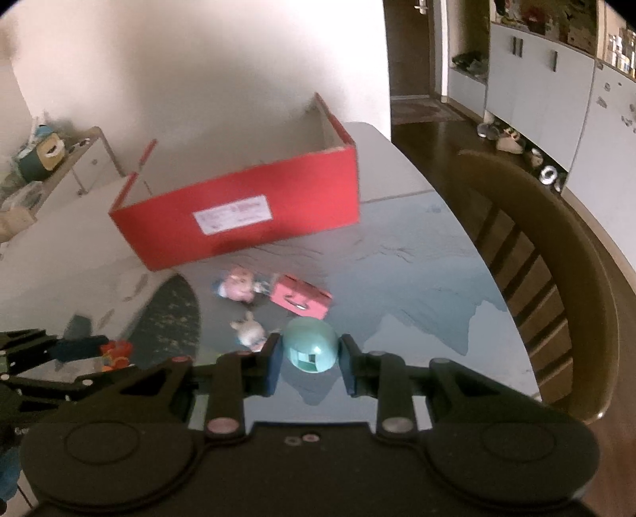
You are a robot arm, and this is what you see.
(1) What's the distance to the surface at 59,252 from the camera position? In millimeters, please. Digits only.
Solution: 456
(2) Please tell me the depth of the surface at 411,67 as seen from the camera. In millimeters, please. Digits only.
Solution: 2297
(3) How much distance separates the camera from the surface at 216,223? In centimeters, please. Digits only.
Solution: 31.7
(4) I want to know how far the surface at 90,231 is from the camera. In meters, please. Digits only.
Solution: 0.473
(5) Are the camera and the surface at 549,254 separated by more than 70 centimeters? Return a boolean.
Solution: false
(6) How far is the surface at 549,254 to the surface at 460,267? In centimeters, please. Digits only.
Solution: 16.4
